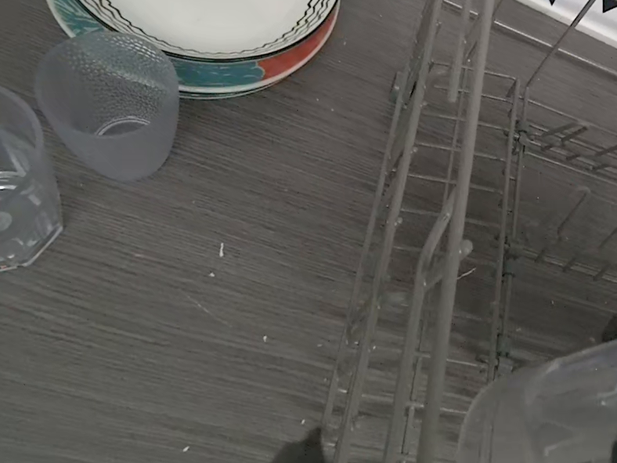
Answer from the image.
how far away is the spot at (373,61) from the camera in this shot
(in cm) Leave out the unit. 49.4
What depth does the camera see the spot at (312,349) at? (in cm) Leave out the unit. 39.3
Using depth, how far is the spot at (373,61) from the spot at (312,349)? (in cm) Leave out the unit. 25.6
